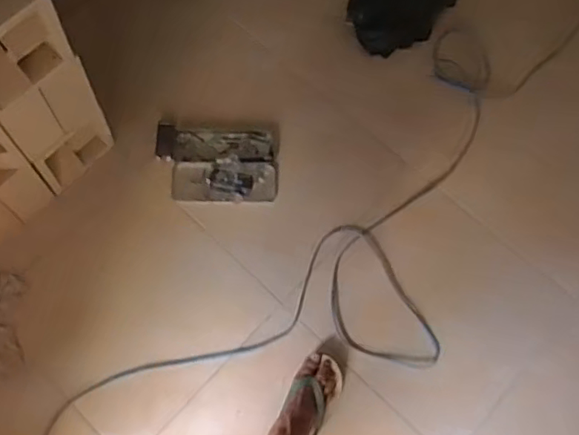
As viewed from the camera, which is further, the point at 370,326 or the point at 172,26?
the point at 172,26

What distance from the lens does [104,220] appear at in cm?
140.2

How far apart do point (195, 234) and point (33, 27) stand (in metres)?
0.62

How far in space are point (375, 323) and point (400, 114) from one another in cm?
56.8

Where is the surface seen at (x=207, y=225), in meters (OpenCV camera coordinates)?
(-0.208, 0.017, 1.446)

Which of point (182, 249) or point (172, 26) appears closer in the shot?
point (182, 249)

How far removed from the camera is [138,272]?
1.38 meters

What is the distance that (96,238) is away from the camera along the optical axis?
4.542 ft

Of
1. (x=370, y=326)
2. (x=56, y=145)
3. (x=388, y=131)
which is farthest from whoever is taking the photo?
(x=388, y=131)

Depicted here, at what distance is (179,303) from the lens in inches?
54.73

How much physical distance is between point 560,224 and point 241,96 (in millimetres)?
929

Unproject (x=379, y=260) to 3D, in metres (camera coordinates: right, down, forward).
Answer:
(0.206, 0.101, 1.461)

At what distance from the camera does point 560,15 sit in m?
1.72

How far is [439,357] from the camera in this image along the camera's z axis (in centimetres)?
140.7

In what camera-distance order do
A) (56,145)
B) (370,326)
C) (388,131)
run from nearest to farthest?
(56,145) < (370,326) < (388,131)

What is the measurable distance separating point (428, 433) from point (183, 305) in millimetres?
613

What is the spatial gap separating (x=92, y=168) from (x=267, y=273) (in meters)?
0.51

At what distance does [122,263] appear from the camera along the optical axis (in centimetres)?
137.9

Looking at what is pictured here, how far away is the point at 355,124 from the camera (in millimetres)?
1596

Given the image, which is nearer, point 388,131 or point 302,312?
point 302,312

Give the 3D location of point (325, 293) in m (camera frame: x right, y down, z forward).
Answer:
(0.075, 0.177, 1.428)

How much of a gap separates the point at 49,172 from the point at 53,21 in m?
0.42

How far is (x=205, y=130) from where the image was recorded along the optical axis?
5.010ft
